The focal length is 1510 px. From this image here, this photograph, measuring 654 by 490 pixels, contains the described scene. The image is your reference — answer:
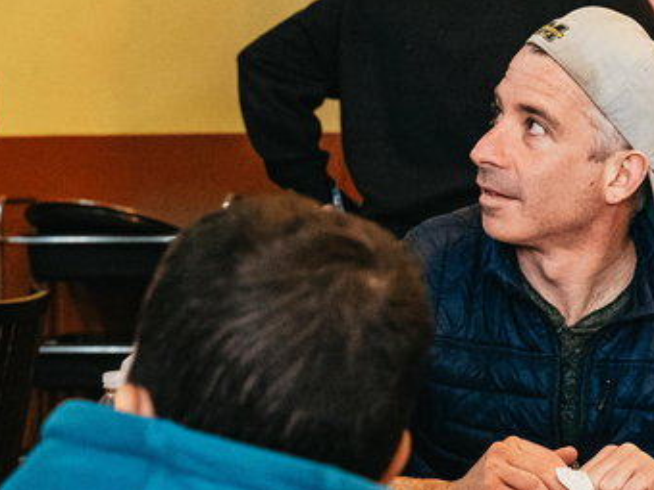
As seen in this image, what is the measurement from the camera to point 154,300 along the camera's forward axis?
3.06 feet

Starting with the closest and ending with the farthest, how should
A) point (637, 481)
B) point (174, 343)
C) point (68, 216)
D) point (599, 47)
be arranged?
point (174, 343) < point (637, 481) < point (599, 47) < point (68, 216)

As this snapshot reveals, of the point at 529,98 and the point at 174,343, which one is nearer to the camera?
the point at 174,343

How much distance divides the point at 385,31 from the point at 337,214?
7.48 ft

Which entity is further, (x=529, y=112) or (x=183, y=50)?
(x=183, y=50)

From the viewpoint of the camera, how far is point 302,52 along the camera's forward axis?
11.3 feet

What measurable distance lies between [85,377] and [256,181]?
0.95 metres

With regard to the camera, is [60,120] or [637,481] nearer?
[637,481]

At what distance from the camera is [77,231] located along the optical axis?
511 centimetres

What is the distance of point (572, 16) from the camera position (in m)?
2.17

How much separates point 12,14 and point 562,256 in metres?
3.87

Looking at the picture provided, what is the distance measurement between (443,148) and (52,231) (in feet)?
7.72

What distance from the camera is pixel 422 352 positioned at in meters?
0.92

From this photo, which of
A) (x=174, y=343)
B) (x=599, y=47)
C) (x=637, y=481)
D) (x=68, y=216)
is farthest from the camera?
(x=68, y=216)

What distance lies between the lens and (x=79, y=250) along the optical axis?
5.10 metres

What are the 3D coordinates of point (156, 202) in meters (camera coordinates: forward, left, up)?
(5.47, 0.61, 0.15)

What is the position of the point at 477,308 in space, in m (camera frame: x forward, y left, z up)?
(2.13, -0.21, -0.09)

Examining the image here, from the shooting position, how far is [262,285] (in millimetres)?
878

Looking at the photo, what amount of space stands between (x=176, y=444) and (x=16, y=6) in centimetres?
495

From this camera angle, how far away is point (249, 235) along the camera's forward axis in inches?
35.5

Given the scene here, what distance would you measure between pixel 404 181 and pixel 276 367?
7.40ft

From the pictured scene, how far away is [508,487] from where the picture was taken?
1755 mm

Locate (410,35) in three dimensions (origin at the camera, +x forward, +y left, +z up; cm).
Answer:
(313, -17, 44)
